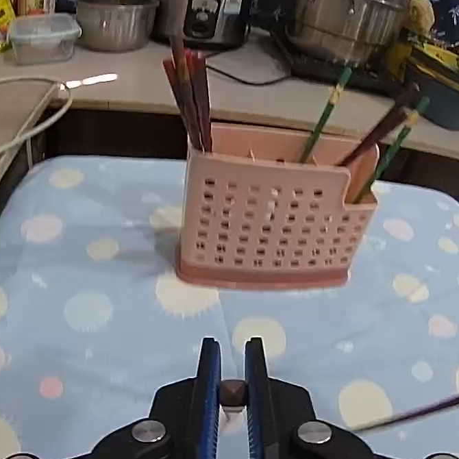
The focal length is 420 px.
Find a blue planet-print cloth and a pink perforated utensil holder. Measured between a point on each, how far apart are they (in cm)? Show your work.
Blue planet-print cloth: pixel (80, 319), depth ≈ 35.9 cm
Pink perforated utensil holder: pixel (266, 220), depth ≈ 37.5 cm
Gap across the image ≈ 19.0 cm
Depth gap = 37.5 - 35.9 = 1.6 cm
Distance = √(gap across the image² + depth gap²) = √(19.0² + 1.6²) = 19.1 cm
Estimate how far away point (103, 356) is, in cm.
33.5
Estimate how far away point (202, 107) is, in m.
0.299
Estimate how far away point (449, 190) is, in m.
0.972
